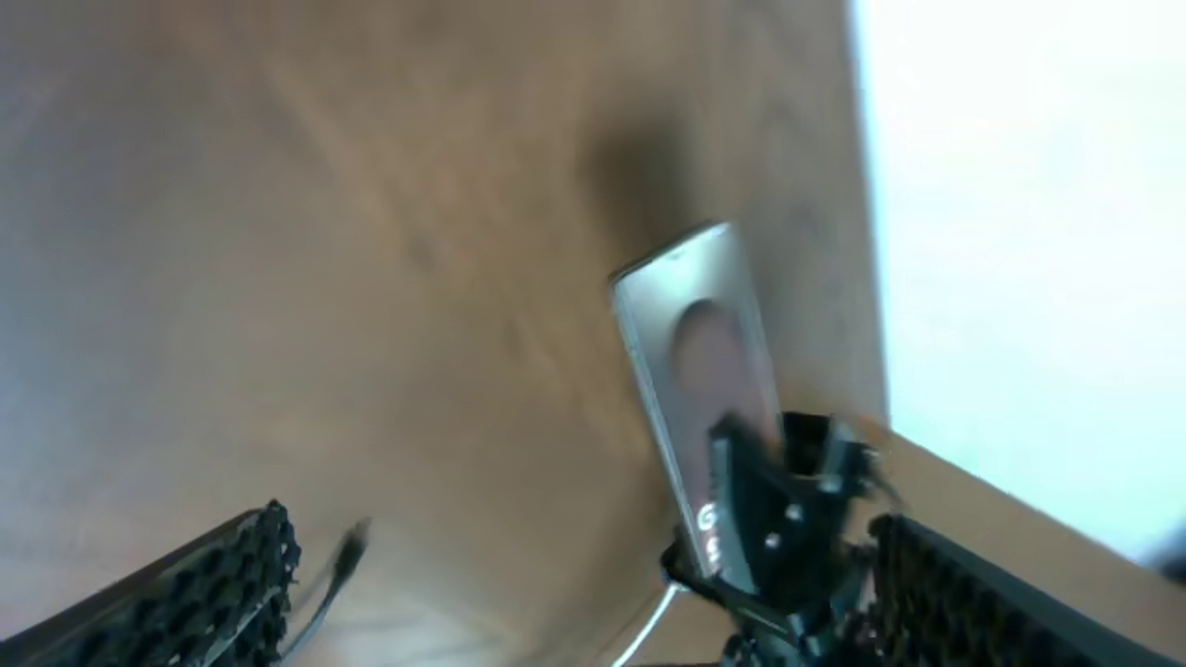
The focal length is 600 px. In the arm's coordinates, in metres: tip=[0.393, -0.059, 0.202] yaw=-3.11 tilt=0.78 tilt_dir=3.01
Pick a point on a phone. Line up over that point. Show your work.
Phone: at (695, 364)
Where the gripper would land: (204, 203)
Error right in the picture ≈ 0.147 m
Error up in the picture ≈ -0.080 m
Picture right, in the arm's axes = (cos(yaw), sin(yaw)) = (cos(-3.11), sin(-3.11)) = (-1.000, -0.032)
Picture up, in the arm's axes = (-sin(yaw), cos(yaw)) = (0.032, -1.000)
Move = error right · picture right + error up · picture up = 0.147 · (-1.000, -0.032) + (-0.080) · (0.032, -1.000) = (-0.150, 0.075) m
New position = tip + move = (0.393, -0.059) + (-0.150, 0.075) = (0.243, 0.016) m
Length of the move = √((-0.150)² + 0.075²) = 0.168 m
Lined up to begin with (within 0.02 m)? 0.168 ≥ 0.02, so no
